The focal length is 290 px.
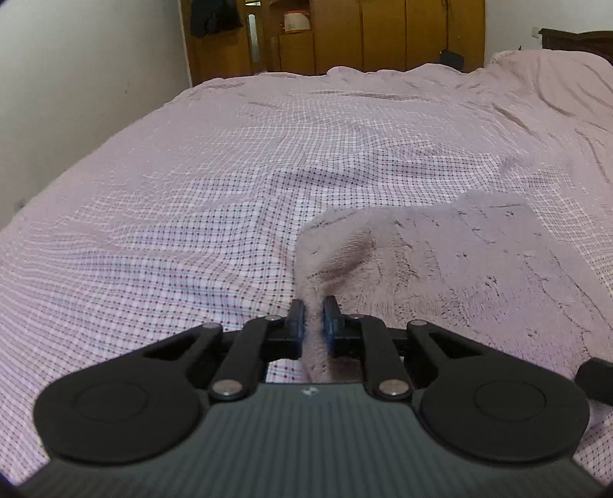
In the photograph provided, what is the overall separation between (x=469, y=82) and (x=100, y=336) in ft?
4.359

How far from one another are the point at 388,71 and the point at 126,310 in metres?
1.381

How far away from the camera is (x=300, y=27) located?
2118 millimetres

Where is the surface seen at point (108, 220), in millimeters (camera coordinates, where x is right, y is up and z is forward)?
(-265, 30, 303)

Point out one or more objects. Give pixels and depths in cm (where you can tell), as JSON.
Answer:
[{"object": "fuzzy mauve fleece cloth", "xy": [459, 268]}, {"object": "pink checked woven bed sheet", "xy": [192, 192], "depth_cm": 33.4}]

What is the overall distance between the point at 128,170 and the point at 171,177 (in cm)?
13.2

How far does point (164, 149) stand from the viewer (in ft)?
1.566

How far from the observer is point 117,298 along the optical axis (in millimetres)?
212

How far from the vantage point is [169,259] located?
239mm

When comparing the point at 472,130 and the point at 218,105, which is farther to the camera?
the point at 218,105

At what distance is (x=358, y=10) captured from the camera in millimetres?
1905

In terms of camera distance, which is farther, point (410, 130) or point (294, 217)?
point (410, 130)

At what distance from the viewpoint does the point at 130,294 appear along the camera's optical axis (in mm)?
216

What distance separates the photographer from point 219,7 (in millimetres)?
1856

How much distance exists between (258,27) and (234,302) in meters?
3.062

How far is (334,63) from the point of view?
2267mm

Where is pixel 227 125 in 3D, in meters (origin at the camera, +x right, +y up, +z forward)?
(-0.179, 0.250, 0.553)

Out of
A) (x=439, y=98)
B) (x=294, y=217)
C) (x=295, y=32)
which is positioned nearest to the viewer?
(x=294, y=217)
